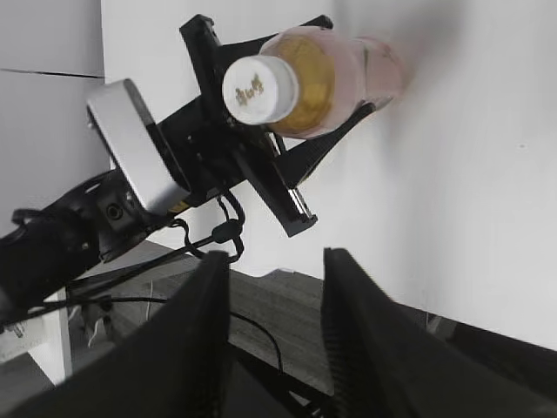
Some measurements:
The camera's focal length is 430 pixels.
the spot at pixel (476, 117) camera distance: 345 millimeters
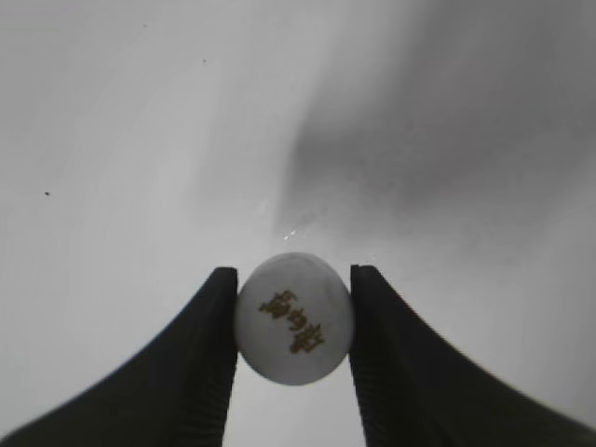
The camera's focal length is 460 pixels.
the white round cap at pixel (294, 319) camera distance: 98 millimeters
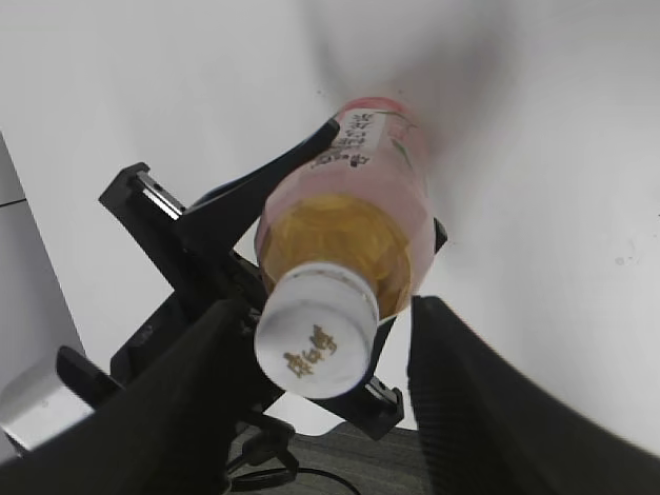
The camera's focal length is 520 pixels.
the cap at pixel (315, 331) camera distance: 131 millimeters
